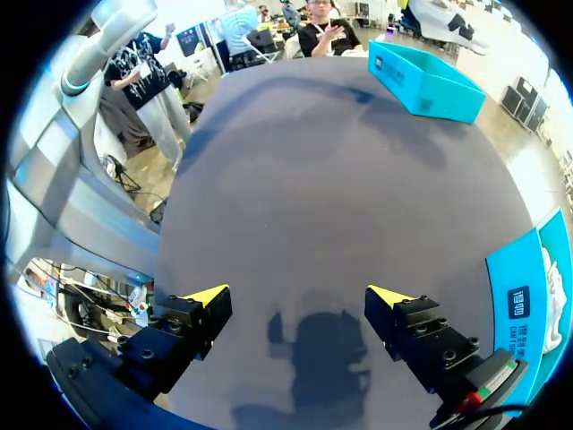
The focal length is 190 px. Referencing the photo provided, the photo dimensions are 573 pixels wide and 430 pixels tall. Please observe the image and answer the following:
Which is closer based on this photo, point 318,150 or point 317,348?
point 317,348

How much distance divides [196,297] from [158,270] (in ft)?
1.008

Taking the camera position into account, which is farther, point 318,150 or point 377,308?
point 318,150

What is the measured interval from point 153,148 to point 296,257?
2.743 metres

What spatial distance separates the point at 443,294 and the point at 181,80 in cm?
451.2

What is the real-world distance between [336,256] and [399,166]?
22.3 centimetres

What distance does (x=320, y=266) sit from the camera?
264 millimetres

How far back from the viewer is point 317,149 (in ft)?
1.189

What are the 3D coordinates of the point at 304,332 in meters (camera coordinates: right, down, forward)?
(0.008, 0.155, 0.226)

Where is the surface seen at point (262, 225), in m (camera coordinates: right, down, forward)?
(-0.059, 0.008, 0.303)

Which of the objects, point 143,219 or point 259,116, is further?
point 143,219

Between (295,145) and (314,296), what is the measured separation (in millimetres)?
294

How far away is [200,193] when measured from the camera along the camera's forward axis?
35.2 cm

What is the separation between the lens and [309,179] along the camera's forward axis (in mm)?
331

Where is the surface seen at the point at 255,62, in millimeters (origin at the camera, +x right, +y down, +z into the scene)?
(-826, -3014, 2586)

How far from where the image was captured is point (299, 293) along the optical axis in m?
0.251

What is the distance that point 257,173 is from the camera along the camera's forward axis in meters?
0.353

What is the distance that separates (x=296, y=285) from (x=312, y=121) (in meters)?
0.362

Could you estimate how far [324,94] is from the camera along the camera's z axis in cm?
46.2

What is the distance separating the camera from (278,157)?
0.364m

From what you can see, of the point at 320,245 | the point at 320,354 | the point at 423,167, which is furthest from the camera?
the point at 423,167

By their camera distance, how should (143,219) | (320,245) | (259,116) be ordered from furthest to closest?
(143,219) > (259,116) > (320,245)

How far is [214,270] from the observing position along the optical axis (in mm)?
279
